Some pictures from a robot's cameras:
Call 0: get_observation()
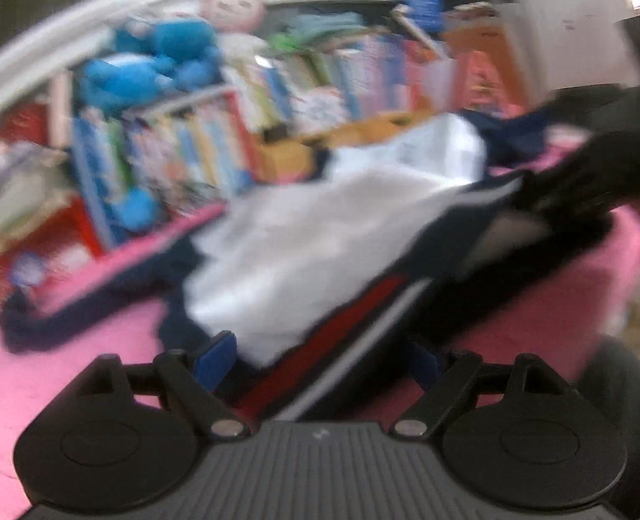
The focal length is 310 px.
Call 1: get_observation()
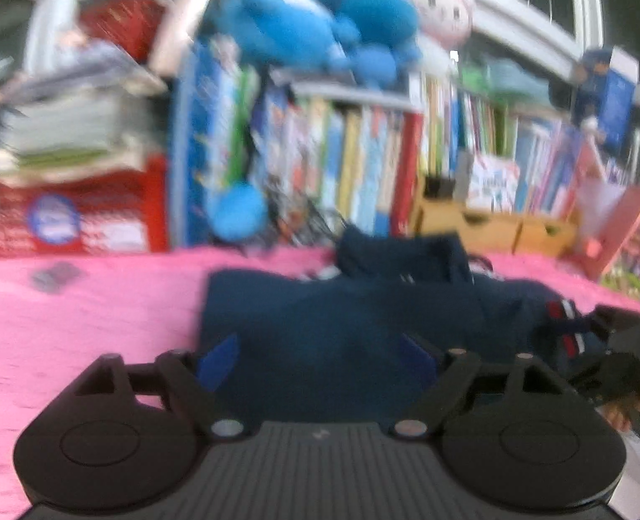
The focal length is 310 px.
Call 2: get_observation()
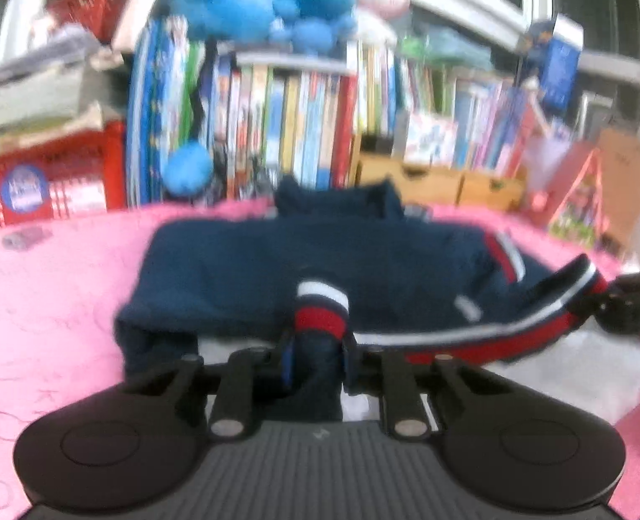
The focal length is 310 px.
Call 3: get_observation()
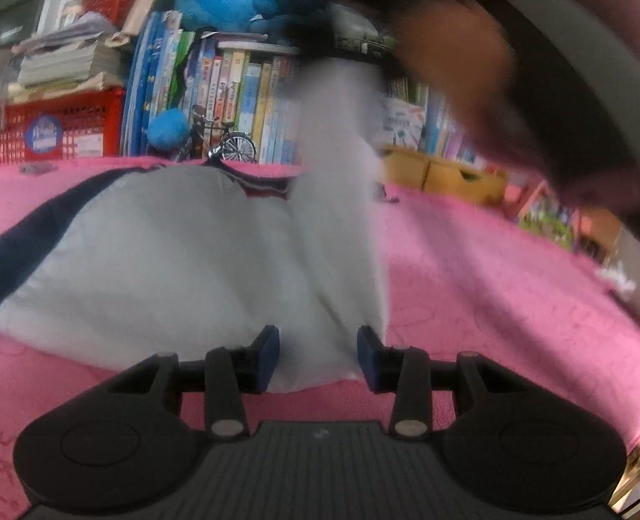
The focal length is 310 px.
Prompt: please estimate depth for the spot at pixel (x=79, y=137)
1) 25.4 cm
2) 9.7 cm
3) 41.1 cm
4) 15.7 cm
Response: 3

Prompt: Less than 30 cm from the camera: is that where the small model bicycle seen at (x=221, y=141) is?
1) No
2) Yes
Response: 1

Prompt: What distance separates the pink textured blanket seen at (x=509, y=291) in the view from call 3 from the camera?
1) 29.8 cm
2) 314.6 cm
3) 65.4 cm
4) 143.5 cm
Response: 1

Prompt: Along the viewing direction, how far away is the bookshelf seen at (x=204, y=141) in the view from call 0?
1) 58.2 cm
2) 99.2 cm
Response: 1

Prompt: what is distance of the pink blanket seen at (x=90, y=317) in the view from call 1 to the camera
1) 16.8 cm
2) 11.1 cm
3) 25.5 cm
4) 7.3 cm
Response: 3

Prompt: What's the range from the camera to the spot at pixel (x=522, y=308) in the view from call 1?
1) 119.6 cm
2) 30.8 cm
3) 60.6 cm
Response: 2

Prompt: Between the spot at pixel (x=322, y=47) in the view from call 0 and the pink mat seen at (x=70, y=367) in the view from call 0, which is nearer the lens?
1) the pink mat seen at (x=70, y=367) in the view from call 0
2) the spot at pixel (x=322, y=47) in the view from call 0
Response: 1

